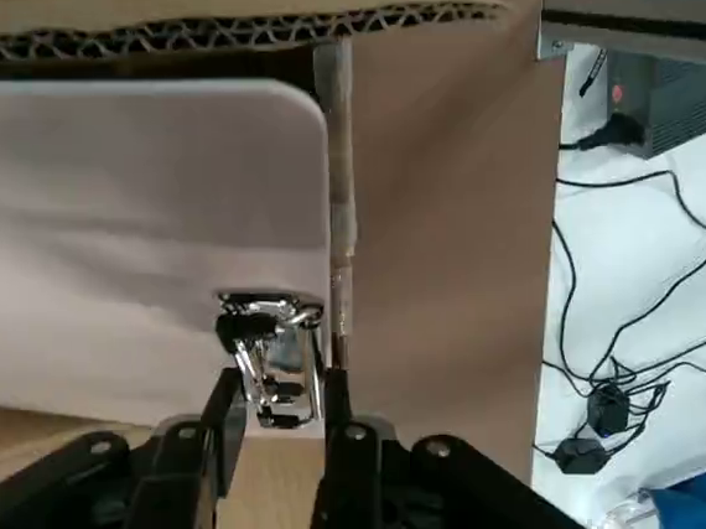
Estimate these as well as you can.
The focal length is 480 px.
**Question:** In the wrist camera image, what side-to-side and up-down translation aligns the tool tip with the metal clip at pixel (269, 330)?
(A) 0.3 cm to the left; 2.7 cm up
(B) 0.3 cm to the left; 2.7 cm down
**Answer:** A

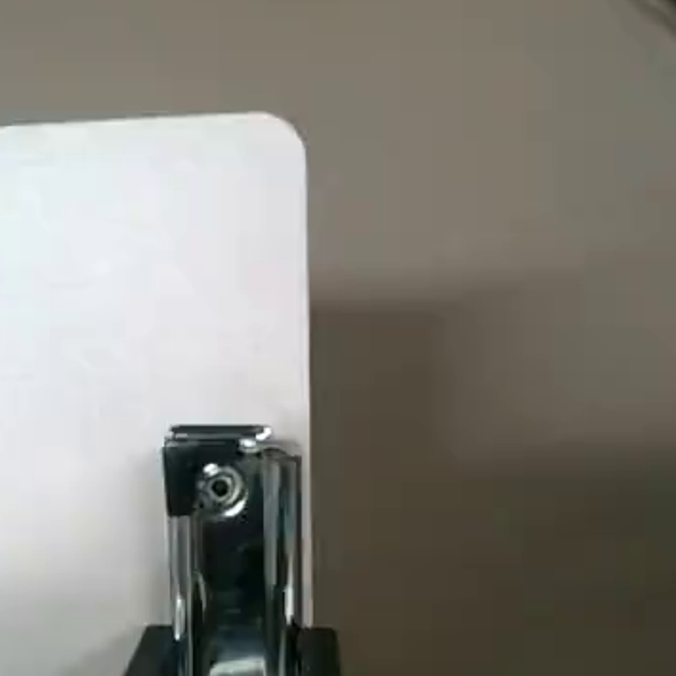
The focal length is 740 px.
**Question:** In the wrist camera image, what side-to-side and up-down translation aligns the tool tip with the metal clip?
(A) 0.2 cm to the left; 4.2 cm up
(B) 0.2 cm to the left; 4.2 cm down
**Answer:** A

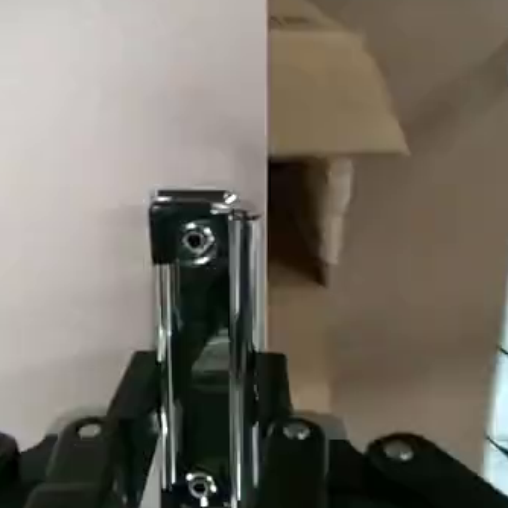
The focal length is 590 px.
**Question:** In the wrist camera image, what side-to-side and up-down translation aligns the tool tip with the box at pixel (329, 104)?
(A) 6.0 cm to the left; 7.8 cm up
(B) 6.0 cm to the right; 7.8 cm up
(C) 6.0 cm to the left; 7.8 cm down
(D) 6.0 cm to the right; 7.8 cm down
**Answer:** B

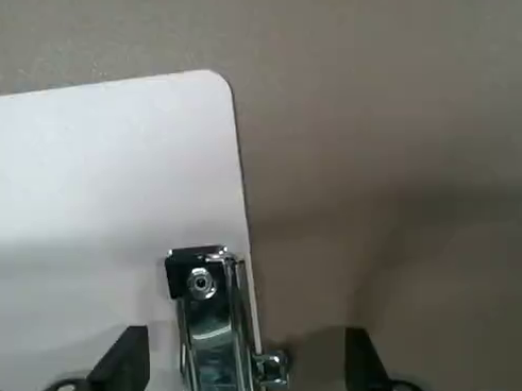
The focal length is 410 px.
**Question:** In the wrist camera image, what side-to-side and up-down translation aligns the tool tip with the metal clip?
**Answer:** 0.9 cm to the left; 0.6 cm down

